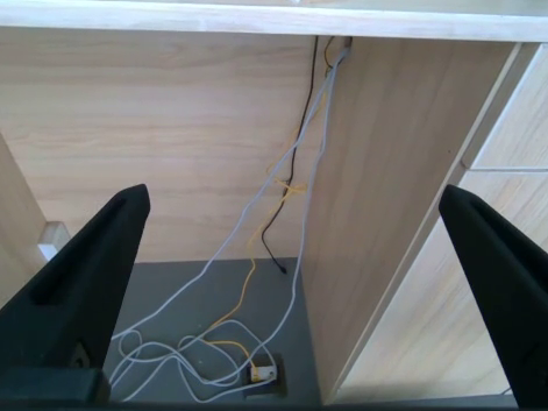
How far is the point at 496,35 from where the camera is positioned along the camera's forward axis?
0.279m

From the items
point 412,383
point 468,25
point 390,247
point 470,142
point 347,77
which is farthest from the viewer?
point 412,383

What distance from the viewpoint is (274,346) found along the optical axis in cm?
106.4

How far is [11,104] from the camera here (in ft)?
2.673

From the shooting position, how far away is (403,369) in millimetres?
753

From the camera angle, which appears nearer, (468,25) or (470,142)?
(468,25)

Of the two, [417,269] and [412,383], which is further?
[412,383]

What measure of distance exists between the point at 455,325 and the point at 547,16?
0.485 meters

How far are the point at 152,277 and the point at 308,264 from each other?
1.544ft

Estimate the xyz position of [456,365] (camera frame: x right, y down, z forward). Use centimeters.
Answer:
(35.2, 30.7, 75.1)

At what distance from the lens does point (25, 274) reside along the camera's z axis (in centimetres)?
93.3

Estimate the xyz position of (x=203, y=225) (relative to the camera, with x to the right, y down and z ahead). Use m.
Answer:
(-0.201, 0.058, 1.116)

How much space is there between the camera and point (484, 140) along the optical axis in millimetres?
355

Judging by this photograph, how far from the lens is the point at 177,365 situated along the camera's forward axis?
1.015m

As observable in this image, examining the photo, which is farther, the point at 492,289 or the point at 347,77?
the point at 347,77

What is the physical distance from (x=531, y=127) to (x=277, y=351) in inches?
34.53

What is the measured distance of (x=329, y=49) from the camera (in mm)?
757

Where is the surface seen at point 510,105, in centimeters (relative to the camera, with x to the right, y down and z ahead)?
(19.4, -8.2, 32.5)

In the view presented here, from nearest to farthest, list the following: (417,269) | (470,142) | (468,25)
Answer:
(468,25)
(470,142)
(417,269)

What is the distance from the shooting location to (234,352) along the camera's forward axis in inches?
41.10

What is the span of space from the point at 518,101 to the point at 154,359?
99.2cm

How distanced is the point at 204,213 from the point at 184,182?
12.4 centimetres

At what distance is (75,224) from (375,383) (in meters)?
0.866
